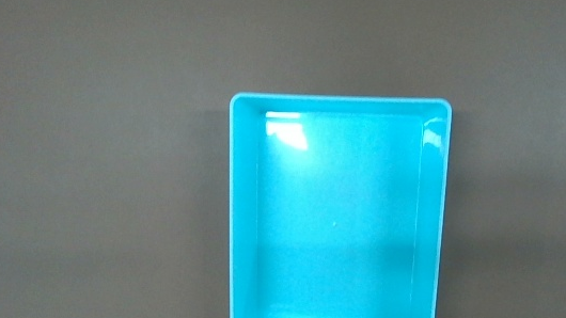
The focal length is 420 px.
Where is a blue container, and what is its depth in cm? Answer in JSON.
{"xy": [339, 177], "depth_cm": 55.9}
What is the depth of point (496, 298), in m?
0.583
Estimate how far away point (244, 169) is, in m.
0.501
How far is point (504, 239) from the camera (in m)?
0.569
